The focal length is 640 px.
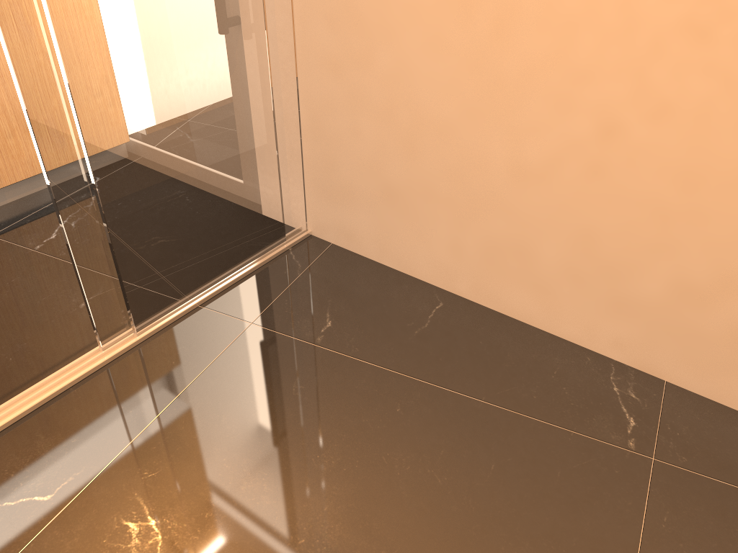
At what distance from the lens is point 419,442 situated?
181cm

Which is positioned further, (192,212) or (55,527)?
(192,212)

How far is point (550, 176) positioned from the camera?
6.30 feet

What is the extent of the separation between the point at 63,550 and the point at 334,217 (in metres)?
1.51

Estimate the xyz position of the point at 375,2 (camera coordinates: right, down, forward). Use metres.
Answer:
(0.02, -0.86, 2.01)

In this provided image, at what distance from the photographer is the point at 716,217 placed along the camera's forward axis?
5.53ft

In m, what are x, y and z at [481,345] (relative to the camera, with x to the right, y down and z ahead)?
(0.38, 0.23, 2.15)

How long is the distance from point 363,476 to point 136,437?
2.17ft

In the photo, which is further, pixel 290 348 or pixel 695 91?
pixel 290 348

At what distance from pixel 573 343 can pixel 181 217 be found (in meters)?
1.38

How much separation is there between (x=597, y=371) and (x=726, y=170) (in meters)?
0.73

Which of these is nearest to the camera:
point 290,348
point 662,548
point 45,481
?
point 662,548

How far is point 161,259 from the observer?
212 centimetres

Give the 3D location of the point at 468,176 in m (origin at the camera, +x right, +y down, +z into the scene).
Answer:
(0.33, -0.33, 2.10)

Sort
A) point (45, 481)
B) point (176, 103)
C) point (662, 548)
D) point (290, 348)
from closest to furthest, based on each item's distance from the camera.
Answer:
point (662, 548)
point (45, 481)
point (176, 103)
point (290, 348)

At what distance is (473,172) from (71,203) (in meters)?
1.22

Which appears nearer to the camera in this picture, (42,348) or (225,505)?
(225,505)

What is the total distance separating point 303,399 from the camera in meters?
1.94

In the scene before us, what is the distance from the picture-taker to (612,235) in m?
1.89

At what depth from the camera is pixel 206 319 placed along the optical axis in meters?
2.26

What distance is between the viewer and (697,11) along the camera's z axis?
1.49 metres

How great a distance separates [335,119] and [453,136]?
499 millimetres

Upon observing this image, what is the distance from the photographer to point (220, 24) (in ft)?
6.50
